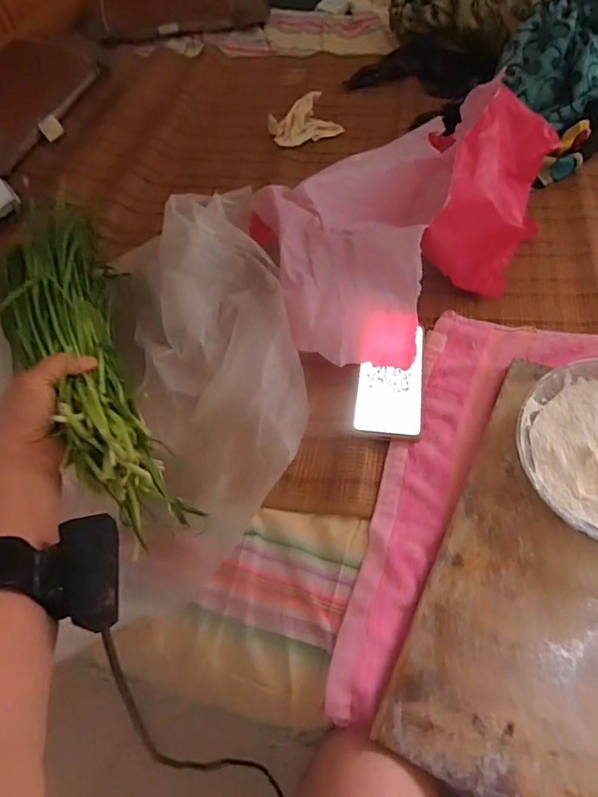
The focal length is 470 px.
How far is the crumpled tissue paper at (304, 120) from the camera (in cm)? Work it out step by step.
Edge pixels: (267, 125), (321, 94)
True size ≈ 10.7 cm
Size in the image = √((321 - 267)² + (125 - 94)²) = 62 px
Depth = focal length × true size / size in the image = 470 × 10.7 / 62 = 81.1 cm
